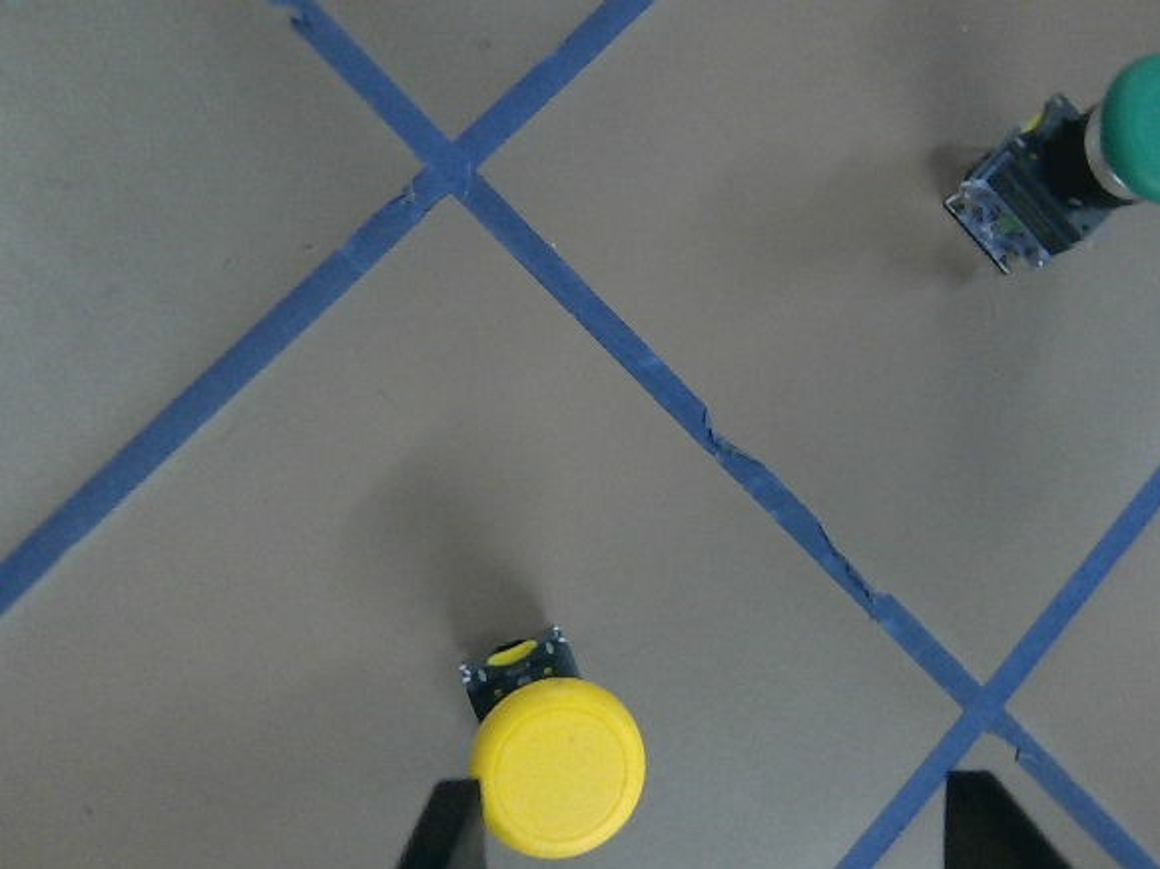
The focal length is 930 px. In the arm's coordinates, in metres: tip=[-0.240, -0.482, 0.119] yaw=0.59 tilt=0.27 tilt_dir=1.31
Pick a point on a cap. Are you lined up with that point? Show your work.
Cap: at (561, 758)
Spot straight below the gripper: (653, 754)
Error right in the image ≈ -0.021 m
Error up in the image ≈ 0.001 m
Image right, in the arm's axes = (cos(yaw), sin(yaw)) = (cos(0.59), sin(0.59)) = (0.831, 0.556)
Image up, in the arm's axes = (-sin(yaw), cos(yaw)) = (-0.556, 0.831)
Move = error right × image right + error up × image up = -0.021 × (0.831, 0.556) + 0.001 × (-0.556, 0.831) = (-0.018, -0.011) m
Goal = tip + move = (-0.240, -0.482) + (-0.018, -0.011) = (-0.258, -0.493) m
Length of the move = √((-0.018)² + (-0.011)²) = 0.021 m
Lined up (within 0.02 m)? 0.021 ≥ 0.02, so no
